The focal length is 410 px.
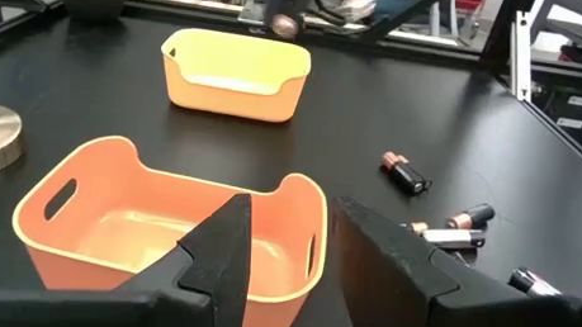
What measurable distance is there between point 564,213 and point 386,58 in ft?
1.330

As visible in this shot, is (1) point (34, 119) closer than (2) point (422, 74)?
Yes

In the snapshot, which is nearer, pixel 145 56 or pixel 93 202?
pixel 93 202

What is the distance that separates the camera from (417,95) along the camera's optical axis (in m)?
0.588

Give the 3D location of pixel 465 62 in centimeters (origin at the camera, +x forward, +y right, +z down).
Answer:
(76.2, 31.4, -18.3)

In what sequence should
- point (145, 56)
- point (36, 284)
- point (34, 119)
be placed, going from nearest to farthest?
point (36, 284) < point (34, 119) < point (145, 56)

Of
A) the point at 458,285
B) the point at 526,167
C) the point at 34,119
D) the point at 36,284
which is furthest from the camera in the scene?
the point at 526,167

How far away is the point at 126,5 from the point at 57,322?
81.7 cm

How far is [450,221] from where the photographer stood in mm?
342

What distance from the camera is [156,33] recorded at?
658 mm

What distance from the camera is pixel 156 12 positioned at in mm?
743

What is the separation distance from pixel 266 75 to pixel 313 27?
268 mm

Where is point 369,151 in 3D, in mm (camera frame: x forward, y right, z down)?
(431, 80, -13)

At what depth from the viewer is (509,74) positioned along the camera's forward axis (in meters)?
0.725

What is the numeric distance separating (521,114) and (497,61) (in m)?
0.206

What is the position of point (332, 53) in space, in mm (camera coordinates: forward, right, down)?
(695, 69, -186)

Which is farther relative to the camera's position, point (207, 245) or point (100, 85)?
point (100, 85)

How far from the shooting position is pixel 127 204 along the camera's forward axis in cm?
28.0

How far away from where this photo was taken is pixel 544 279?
0.311 metres

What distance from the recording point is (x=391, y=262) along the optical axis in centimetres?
7.2

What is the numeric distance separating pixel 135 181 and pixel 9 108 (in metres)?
0.222

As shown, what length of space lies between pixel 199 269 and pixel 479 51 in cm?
81.6

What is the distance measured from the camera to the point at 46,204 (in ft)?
0.718
